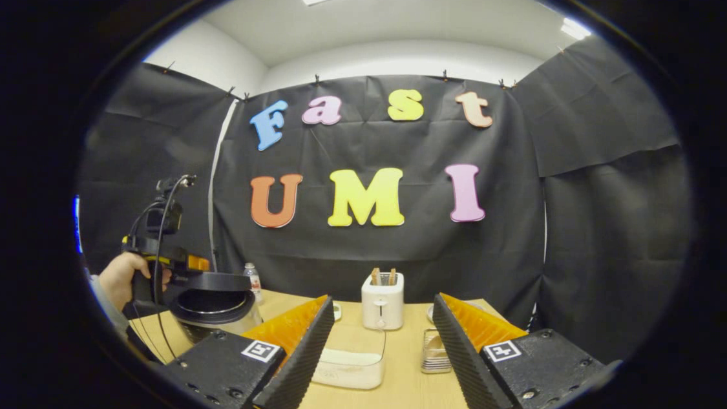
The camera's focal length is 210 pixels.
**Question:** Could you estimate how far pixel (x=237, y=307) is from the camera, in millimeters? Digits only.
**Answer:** 343

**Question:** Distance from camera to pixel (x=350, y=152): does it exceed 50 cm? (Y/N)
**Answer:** Y

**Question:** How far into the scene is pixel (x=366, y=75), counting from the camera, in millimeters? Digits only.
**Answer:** 1111

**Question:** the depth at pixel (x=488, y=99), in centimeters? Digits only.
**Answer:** 93.6

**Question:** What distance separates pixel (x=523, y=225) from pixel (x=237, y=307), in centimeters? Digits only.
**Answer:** 114.7

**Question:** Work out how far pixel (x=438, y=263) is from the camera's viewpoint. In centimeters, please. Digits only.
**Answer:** 84.2

